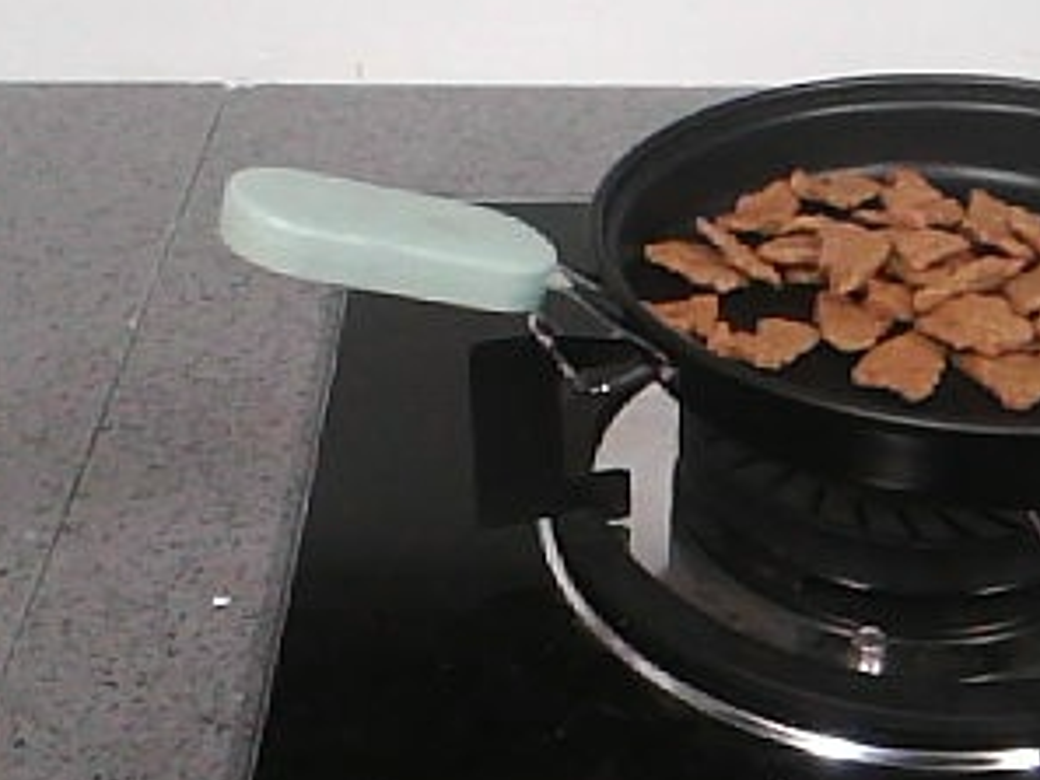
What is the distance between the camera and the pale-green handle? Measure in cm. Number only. 31.2
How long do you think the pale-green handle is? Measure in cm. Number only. 6.4
